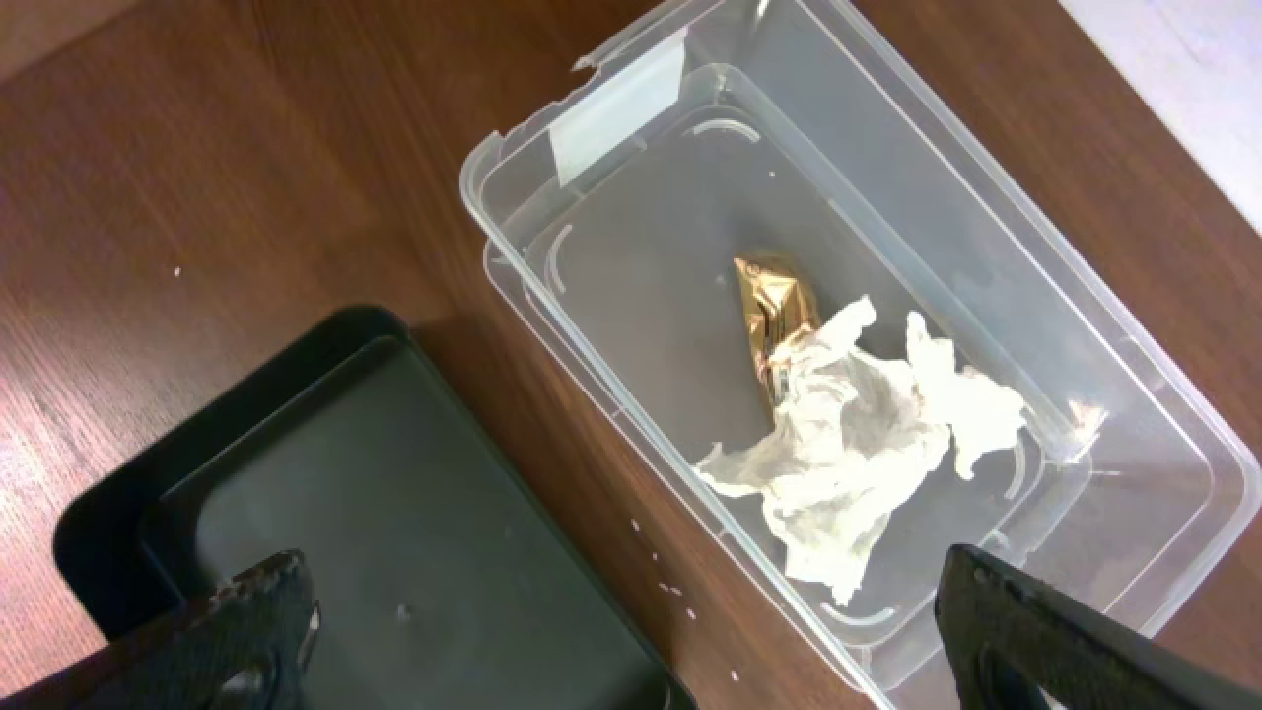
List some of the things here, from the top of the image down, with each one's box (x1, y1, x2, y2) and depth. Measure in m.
clear plastic bin: [461, 0, 1260, 706], 0.374 m
gold foil wrapper: [734, 254, 820, 414], 0.334 m
crumpled white tissue: [694, 296, 1023, 605], 0.303 m
black tray: [53, 308, 694, 710], 0.332 m

